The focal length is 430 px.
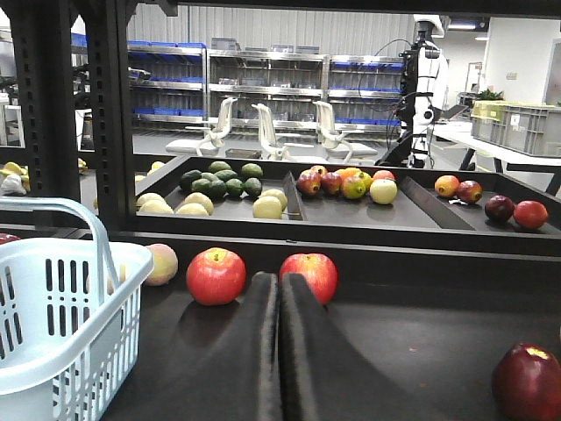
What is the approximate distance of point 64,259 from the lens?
0.569m

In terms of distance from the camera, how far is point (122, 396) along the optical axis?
513 millimetres

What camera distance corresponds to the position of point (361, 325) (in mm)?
684

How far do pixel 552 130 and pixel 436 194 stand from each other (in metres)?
0.880

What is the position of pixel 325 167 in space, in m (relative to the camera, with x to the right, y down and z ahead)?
(0.174, -0.111, 1.593)

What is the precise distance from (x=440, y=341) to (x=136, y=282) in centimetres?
44.8

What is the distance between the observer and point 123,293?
0.453 m

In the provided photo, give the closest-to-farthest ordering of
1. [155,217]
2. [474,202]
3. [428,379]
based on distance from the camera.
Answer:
[428,379]
[155,217]
[474,202]

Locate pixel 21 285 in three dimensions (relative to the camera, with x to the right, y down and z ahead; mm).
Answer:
(-328, 111, 561)

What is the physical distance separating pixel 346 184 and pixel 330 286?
0.713 metres

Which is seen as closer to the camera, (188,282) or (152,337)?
(152,337)

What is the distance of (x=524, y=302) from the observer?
2.574 ft

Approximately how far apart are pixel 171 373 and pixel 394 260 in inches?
17.74

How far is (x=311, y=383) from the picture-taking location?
0.068 meters

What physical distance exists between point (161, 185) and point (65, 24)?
53.9 centimetres

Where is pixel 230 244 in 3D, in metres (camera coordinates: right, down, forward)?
(-0.091, 0.087, 0.820)

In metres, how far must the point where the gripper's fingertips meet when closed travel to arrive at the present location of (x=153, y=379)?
0.493

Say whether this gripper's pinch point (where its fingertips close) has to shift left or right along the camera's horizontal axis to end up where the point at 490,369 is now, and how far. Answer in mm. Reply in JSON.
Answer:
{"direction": "right", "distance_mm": 286}

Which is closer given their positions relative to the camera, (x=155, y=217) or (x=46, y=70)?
(x=46, y=70)

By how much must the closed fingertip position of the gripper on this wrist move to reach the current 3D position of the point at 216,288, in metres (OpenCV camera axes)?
(-0.098, 0.114, 0.566)

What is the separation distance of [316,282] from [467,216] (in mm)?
765

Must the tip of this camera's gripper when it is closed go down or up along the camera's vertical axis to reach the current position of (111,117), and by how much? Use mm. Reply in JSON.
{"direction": "up", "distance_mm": 178}

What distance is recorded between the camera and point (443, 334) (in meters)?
0.670

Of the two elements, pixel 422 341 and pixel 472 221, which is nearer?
pixel 422 341

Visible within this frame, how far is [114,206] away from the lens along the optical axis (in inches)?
33.60

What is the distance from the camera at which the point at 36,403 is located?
34.3 centimetres

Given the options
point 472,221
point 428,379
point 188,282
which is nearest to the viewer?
point 428,379
